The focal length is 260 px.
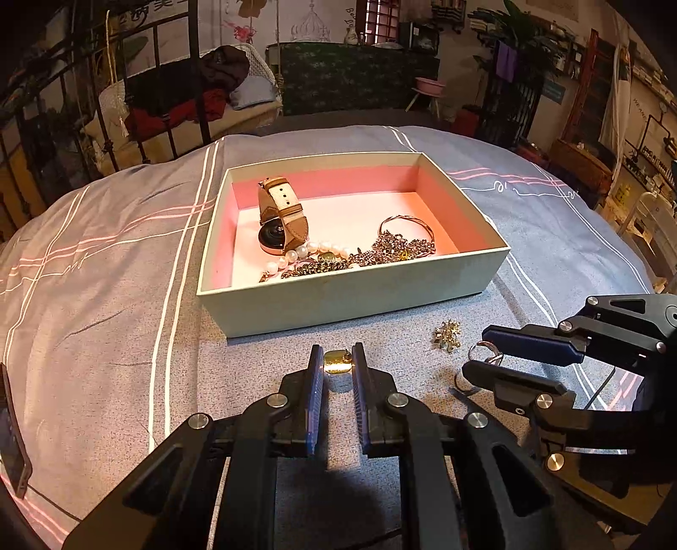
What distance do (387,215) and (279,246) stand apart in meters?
0.109

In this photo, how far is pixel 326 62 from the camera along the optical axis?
5.579 feet

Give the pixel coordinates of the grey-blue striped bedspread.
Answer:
(105, 296)

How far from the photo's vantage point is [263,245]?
8.17 inches

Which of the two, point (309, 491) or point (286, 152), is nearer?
point (309, 491)

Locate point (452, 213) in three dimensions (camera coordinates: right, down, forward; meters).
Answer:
(0.103, -0.065, 0.212)

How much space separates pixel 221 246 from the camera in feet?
0.581

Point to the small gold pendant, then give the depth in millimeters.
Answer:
[336,364], 119 millimeters

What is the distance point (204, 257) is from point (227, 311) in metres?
0.035

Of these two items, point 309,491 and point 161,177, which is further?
point 161,177

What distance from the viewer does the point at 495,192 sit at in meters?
0.296

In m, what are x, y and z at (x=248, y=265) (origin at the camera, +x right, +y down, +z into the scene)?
(-0.073, -0.016, 0.202)

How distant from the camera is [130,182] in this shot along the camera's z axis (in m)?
0.312

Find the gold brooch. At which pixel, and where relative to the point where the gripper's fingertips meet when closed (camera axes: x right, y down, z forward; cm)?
[446, 335], offset (7.2, -0.1, 3.1)

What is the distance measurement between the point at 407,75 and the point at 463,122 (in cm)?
111.9

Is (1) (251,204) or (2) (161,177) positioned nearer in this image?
(1) (251,204)

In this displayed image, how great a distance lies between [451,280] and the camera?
162mm

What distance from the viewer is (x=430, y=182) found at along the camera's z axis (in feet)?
0.779

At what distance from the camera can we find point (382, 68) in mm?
1933

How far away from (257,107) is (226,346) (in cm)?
141.0
